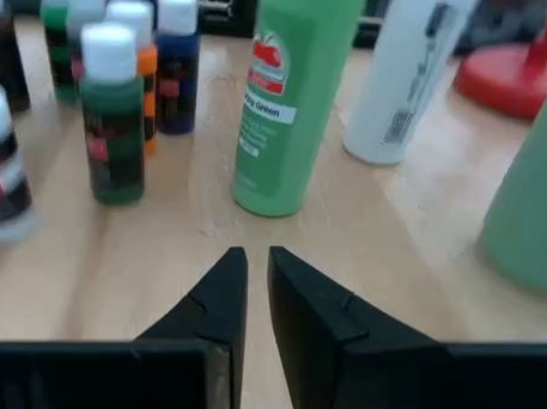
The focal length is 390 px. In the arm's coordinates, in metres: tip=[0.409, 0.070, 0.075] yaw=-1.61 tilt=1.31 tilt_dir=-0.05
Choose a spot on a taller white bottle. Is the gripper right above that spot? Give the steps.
Taller white bottle: pixel (432, 6)
Where the gripper would land: (234, 401)
Gap right in the image ≈ 0.117 m
Gap up in the image ≈ 0.179 m
Image right, in the arm's axes = (cos(yaw), sin(yaw)) = (cos(-1.61), sin(-1.61)) = (-0.039, -0.999)
Image up, in the arm's axes = (-sin(yaw), cos(yaw)) = (0.999, -0.039)
Move = gap right · image right + gap up · image up = 0.117 · (-0.039, -0.999) + 0.179 · (0.999, -0.039) = (0.174, -0.124) m
Goal = tip + move = (0.409, 0.070) + (0.174, -0.124) = (0.583, -0.054) m
Distance to move = √(0.174² + (-0.124)²) = 0.214 m
Lined up (within 0.02 m)? 0.214 ≥ 0.02, so no
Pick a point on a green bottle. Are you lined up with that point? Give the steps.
Green bottle: pixel (304, 30)
Where the gripper would land: (234, 401)
Gap right in the image ≈ 0.027 m
Gap up in the image ≈ 0.107 m
Image right, in the arm's axes = (cos(yaw), sin(yaw)) = (cos(-1.61), sin(-1.61)) = (-0.039, -0.999)
Image up, in the arm's axes = (-sin(yaw), cos(yaw)) = (0.999, -0.039)
Move = gap right · image right + gap up · image up = 0.027 · (-0.039, -0.999) + 0.107 · (0.999, -0.039) = (0.106, -0.031) m
Goal = tip + move = (0.409, 0.070) + (0.106, -0.031) = (0.515, 0.039) m
Distance to move = √(0.106² + (-0.031)²) = 0.110 m
Lined up (within 0.02 m)? 0.110 ≥ 0.02, so no
